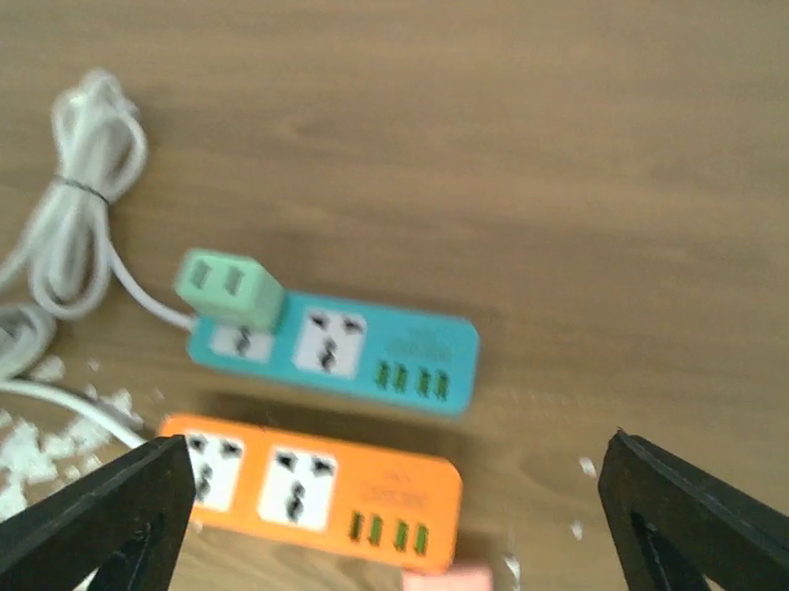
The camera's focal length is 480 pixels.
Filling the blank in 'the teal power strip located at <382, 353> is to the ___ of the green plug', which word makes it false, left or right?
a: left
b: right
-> a
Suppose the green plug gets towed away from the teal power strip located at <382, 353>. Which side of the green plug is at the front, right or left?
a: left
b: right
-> a
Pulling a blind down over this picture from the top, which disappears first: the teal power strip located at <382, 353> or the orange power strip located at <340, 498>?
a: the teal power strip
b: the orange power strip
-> a
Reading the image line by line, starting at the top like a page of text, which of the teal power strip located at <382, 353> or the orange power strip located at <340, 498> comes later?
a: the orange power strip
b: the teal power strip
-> a
